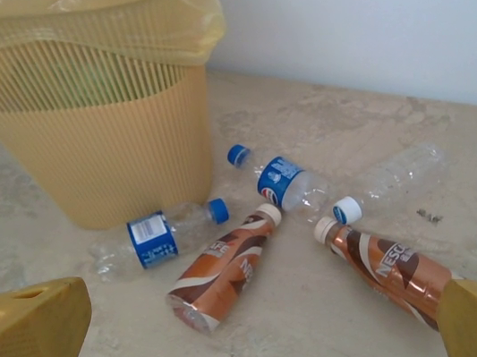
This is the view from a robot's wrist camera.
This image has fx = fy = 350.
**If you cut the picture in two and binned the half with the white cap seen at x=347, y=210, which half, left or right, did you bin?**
right

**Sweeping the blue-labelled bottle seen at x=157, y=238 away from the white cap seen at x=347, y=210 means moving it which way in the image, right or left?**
left

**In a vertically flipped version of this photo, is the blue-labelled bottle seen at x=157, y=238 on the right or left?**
left

